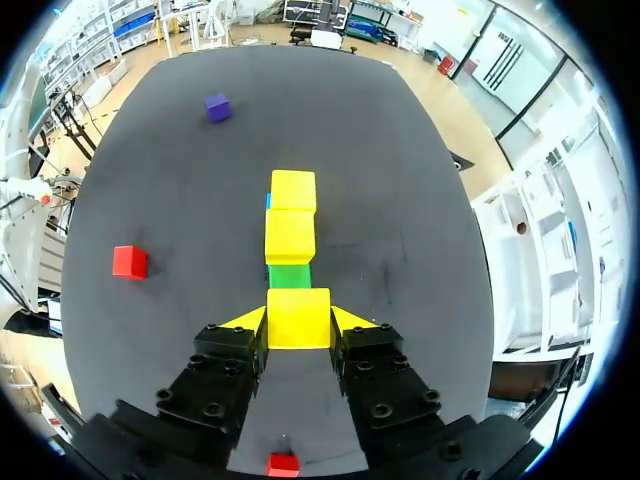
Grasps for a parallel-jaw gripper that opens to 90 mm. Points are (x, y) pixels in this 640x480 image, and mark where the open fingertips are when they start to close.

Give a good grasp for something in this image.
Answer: [[251, 235], [320, 239]]

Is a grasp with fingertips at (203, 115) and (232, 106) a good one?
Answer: Yes

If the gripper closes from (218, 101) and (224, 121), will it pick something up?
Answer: Yes

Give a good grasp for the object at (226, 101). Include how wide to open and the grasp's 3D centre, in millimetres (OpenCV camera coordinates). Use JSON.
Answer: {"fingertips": [[201, 117], [234, 106]], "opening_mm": 53, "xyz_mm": [-134, -183, 261]}

